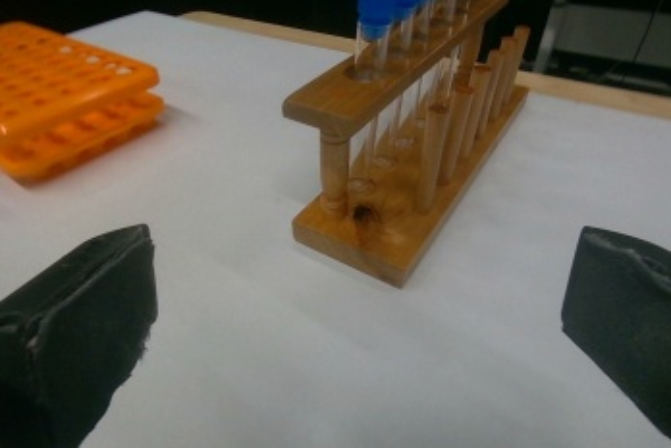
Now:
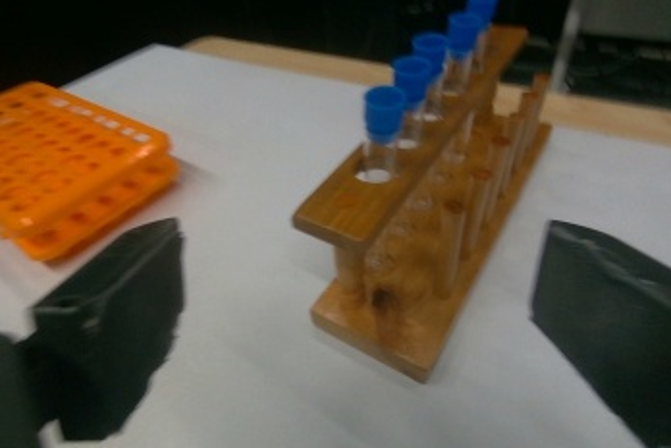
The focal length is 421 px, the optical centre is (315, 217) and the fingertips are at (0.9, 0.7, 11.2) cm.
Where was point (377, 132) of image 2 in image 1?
[370, 21]
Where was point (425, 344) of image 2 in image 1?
[403, 251]
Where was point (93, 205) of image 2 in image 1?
[74, 129]
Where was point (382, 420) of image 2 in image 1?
[359, 317]
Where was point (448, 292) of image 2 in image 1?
[427, 209]
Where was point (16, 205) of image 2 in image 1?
out of view
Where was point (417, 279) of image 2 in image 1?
[398, 198]
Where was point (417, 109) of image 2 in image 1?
[407, 19]
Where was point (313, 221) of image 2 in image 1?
[304, 104]
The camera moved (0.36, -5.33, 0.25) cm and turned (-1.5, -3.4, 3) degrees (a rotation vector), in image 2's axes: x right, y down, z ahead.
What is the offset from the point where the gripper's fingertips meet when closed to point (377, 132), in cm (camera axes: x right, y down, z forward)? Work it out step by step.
Same point in image 1: (370, 21)
Lens distortion: small
Without the rotation = (370, 21) rotated by (1.5, 3.4, -3) degrees = (386, 2)
Parallax in y = 2 - 132 = -130 px
Pixels from centre = 2 - 217 = -215 px
Depth = (focal length · move down - pixels from centre · move ahead) / parallax = (421 · (-5.33) - (-215) · 0.25) / (-130) = (-2243.93 - (-53.75)) / (-130) = -2190.18 / (-130) = 16.8 cm
Right of the camera = (x - centre x) · depth / focal length = (377 - 315) · 16.8 / 421 = 2.5 cm
Down from the camera = (y - centre y) · depth / focal length = (132 - 217) · 16.8 / 421 = -3.4 cm
From the fingertips = (right, down, depth) - fingertips = (2.5, -3.4, 16.8) - (0.9, 0.7, 11.2) = (1.6, -4.1, 5.6) cm
If I closed now, would that point be between the fingertips? no
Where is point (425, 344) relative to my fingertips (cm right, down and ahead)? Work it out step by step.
Same point in image 1: (403, 251)
Lens distortion: small
Without the rotation = (403, 251) rotated by (1.5, 3.4, -3) degrees = (431, 235)
Parallax in y = 235 - 344 = -109 px
Pixels from centre = 235 - 217 = 18 px
Depth = (focal length · move down - pixels from centre · move ahead) / parallax = (421 · (-5.33) - 18 · 0.25) / (-109) = (-2243.93 - 4.5) / (-109) = -2248.43 / (-109) = 20.6 cm
Right of the camera = (x - centre x) · depth / focal length = (425 - 315) · 20.6 / 421 = 5.4 cm
Down from the camera = (y - centre y) · depth / focal length = (344 - 217) · 20.6 / 421 = 6.2 cm
From the fingertips = (right, down, depth) - fingertips = (5.4, 6.2, 20.6) - (0.9, 0.7, 11.2) = (4.5, 5.5, 9.4) cm
If I closed now, would that point be between the fingertips? no
